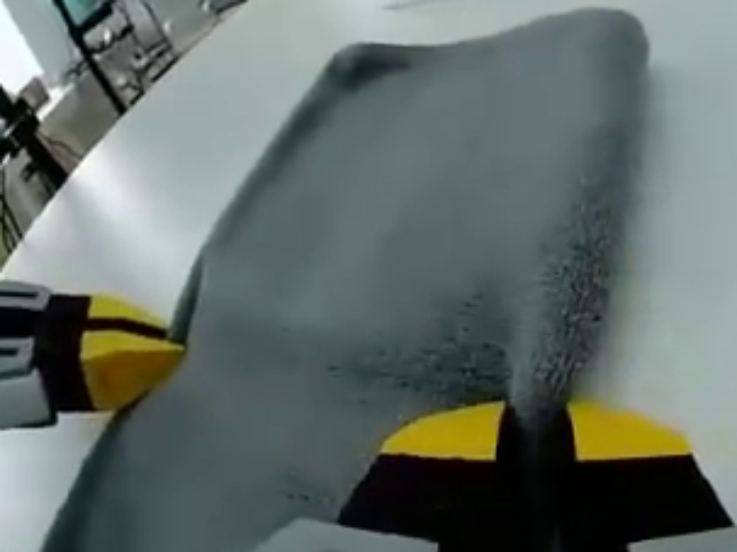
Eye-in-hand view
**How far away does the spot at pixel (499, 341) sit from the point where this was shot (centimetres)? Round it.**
Around 13 cm.

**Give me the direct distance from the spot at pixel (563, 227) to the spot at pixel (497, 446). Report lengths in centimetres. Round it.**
Approximately 7 cm.

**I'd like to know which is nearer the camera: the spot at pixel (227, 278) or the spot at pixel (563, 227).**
The spot at pixel (563, 227), by the look of it.

